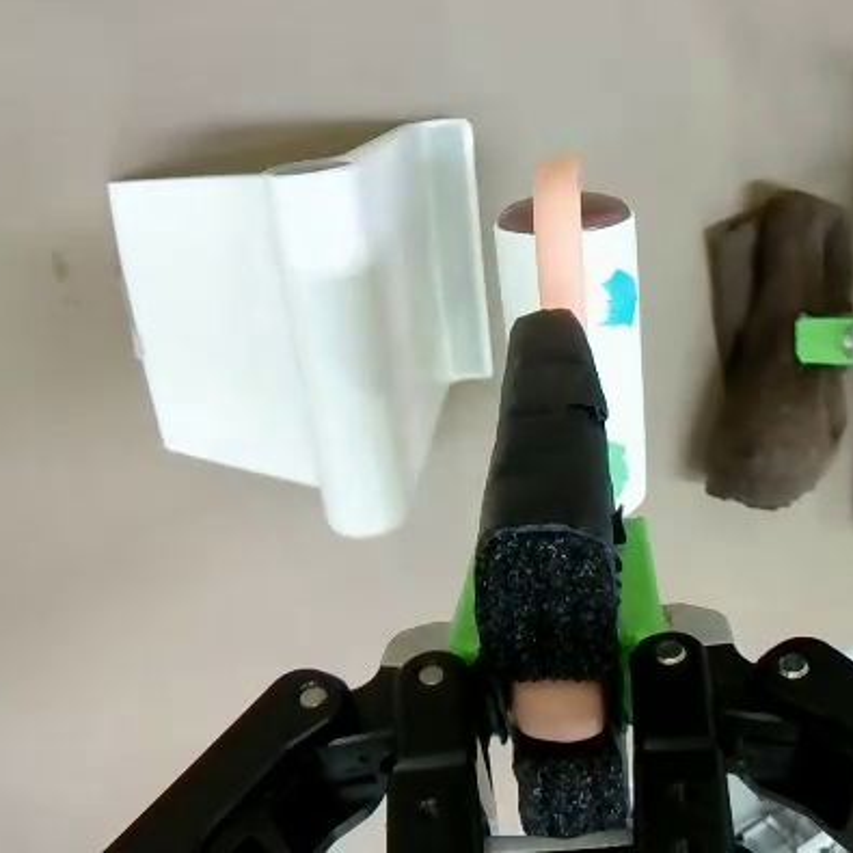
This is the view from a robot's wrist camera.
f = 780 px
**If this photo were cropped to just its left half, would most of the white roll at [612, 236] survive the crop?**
no

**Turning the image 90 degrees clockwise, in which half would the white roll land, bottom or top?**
bottom

